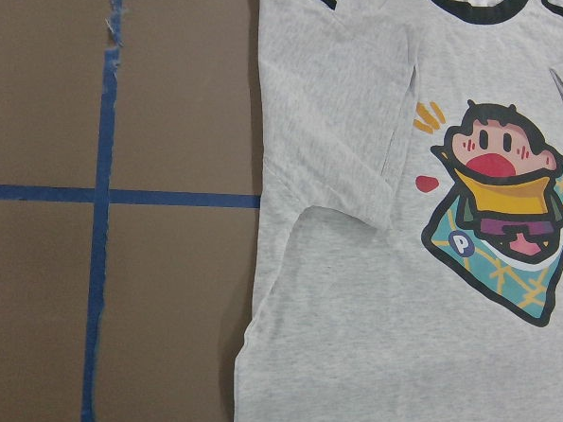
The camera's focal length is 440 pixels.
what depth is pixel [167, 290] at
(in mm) 298 mm
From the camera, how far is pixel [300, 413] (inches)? 11.8 in
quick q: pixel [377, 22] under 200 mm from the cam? No
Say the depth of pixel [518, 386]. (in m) 0.357 m
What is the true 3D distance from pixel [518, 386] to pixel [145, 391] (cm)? 29.2 cm
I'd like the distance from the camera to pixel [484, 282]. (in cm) 37.5 cm
